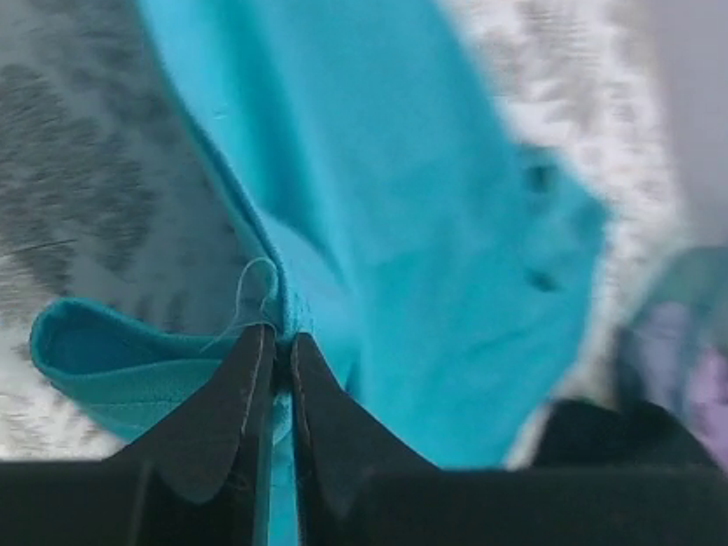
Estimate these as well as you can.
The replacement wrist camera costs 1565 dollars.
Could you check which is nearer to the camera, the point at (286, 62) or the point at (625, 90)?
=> The point at (286, 62).
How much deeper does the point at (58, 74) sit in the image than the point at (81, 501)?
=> 26.0 cm.
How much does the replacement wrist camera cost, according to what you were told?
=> 1565 dollars
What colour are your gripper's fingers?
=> Black or dark grey
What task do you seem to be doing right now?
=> I seem to be gripping and handling a piece of fabric.
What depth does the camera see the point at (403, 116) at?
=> 40.9 cm.
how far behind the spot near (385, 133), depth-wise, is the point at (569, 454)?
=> 24.2 cm.
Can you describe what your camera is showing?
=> A dark two-fingered gripper pinches the edge of a turquoise cloth above a grey and whitish patterned surface, with some blurry dark and purplish items at the right.
